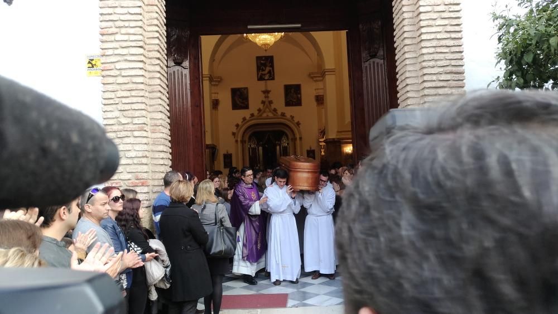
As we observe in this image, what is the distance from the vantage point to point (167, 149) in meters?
6.50

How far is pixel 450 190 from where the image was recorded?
1.75 ft

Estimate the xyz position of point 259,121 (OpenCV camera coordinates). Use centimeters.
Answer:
(-96, -174, 2328)

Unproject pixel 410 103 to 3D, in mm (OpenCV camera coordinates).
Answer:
(1728, -701, 6145)

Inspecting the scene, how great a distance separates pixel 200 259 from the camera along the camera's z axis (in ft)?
15.7

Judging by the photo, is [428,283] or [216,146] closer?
[428,283]

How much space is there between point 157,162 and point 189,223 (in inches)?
68.9

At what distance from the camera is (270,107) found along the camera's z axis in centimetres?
2328

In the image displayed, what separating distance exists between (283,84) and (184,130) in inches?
586

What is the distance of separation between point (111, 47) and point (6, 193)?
19.8 ft

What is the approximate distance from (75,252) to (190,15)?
6.89 metres

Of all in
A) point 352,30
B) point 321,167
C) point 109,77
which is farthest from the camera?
point 321,167

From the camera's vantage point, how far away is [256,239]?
24.1ft

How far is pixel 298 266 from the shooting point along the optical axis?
7246 millimetres

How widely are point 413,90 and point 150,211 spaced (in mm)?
3743

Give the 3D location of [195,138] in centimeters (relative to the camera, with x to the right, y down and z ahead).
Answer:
(-154, -34, 862)

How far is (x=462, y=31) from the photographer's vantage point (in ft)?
19.9

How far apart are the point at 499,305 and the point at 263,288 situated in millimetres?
6619

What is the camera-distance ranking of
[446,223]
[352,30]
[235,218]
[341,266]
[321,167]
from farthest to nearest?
[321,167] → [352,30] → [235,218] → [341,266] → [446,223]

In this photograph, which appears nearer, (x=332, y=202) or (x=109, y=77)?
(x=109, y=77)

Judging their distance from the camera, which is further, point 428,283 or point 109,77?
point 109,77

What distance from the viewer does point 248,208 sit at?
7102mm

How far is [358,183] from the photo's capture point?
0.64m
